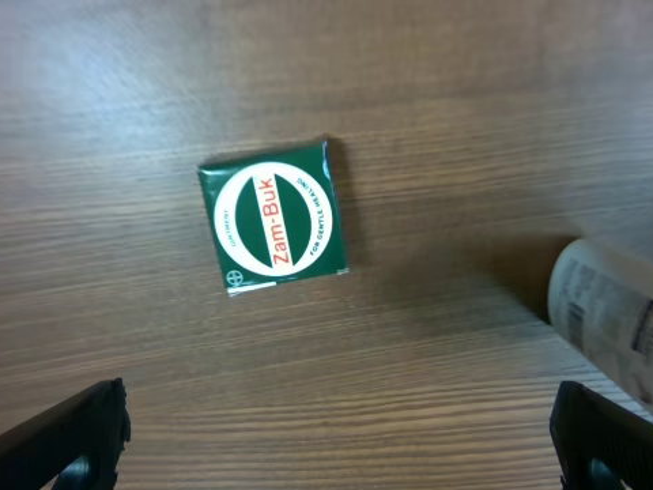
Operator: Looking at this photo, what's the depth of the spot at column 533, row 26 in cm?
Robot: 21.6 cm
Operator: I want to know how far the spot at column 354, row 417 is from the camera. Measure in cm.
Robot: 27.7 cm
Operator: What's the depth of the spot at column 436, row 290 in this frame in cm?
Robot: 25.4 cm
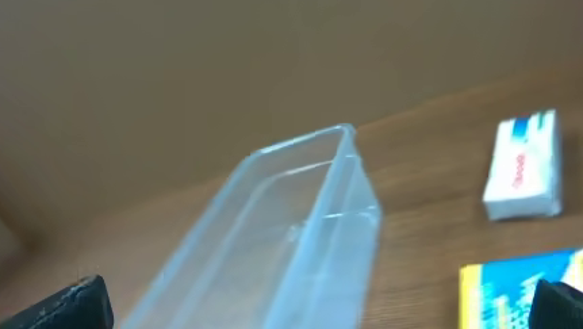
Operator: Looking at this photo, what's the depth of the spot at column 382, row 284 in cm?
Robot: 36.7 cm
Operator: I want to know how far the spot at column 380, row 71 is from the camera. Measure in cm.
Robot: 59.1 cm
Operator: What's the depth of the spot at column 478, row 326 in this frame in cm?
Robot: 25.9 cm
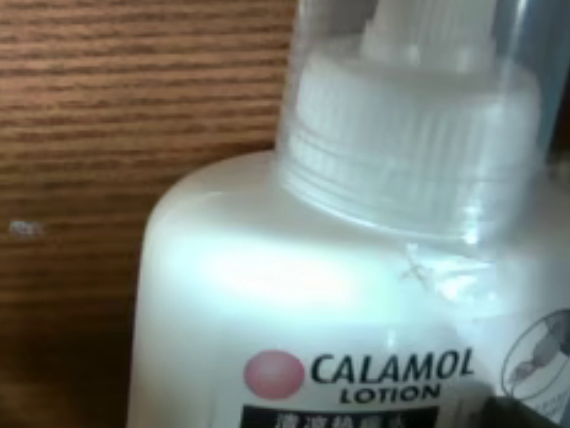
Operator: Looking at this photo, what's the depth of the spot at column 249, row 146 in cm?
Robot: 11.4 cm
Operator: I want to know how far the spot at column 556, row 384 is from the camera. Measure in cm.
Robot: 10.5 cm
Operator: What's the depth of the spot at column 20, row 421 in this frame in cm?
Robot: 12.5 cm
